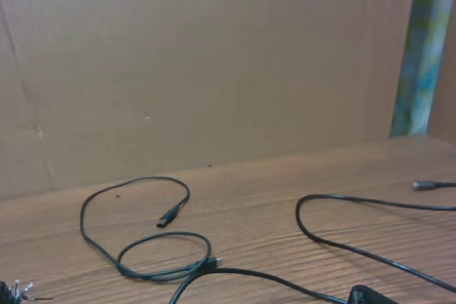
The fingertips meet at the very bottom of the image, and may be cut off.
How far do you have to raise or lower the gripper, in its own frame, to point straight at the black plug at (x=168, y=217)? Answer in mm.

down by 179 mm

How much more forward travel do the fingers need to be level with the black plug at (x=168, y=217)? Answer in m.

0.343 m

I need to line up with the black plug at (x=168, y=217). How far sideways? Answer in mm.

left by 25 mm

